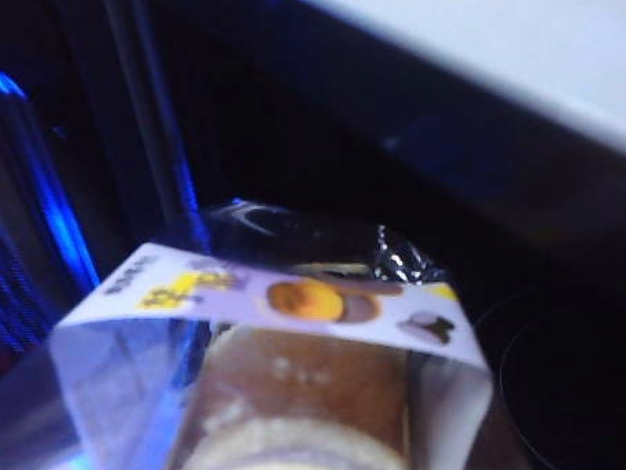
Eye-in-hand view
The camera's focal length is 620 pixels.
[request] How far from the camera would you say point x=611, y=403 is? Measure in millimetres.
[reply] ~288 millimetres.
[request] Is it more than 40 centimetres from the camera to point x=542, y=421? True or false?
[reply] False.
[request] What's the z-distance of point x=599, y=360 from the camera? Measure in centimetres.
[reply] ~30.8 centimetres.
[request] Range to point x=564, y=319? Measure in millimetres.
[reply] ~331 millimetres.
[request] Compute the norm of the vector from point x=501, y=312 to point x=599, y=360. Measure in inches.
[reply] ~2.1 inches.
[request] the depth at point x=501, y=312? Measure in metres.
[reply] ~0.338 metres.
